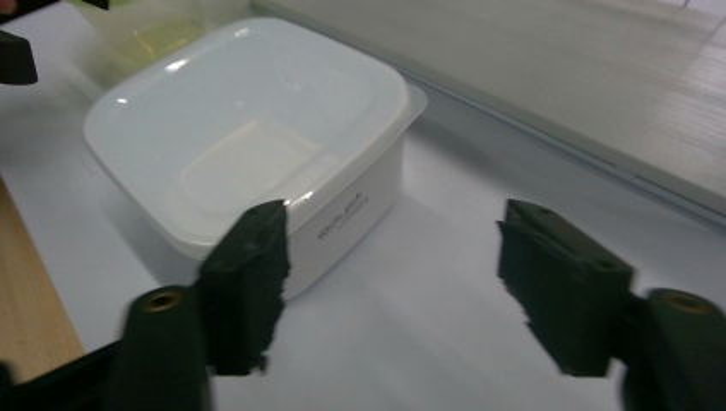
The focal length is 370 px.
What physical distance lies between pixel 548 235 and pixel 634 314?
0.068 feet

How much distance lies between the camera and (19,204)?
8.84 inches

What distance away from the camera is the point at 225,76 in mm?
174

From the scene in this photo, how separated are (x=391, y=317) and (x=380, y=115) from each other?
8.7 centimetres

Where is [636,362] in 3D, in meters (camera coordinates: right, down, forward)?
(0.047, 0.027, 0.063)

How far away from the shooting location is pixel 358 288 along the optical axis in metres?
0.174

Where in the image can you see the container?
(249, 136)

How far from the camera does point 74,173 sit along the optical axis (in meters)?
0.236

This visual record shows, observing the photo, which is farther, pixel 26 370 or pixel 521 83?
pixel 521 83

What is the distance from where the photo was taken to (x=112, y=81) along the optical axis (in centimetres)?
29.3

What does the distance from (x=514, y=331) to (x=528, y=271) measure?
8.3 centimetres

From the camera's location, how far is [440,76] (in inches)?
9.27

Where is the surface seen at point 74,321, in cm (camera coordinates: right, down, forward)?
(-13.8, 5.6, 17.8)

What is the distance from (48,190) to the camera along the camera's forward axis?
0.750 ft

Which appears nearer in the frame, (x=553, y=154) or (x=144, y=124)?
(x=144, y=124)

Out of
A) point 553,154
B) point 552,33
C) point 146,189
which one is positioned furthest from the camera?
point 552,33

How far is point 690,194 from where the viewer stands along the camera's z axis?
0.565 feet

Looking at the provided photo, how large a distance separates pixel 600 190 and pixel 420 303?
11.2cm
